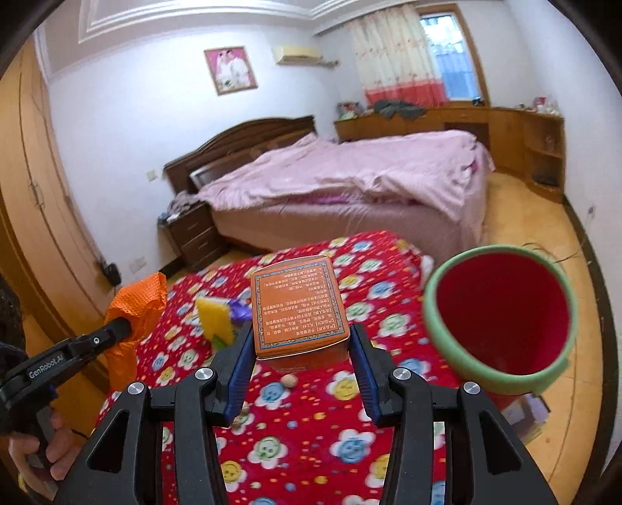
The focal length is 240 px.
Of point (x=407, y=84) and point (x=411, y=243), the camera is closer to point (x=411, y=243).
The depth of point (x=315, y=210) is 110.9 centimetres.
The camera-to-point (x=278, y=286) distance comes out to 12.2 centimetres.
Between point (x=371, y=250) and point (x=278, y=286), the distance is 36.0 centimetres.
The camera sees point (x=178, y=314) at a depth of 46.7 centimetres.
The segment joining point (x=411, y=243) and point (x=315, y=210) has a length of 48.3 centimetres.
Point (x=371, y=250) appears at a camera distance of 45.1 centimetres.
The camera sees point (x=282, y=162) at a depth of 215.9 centimetres.
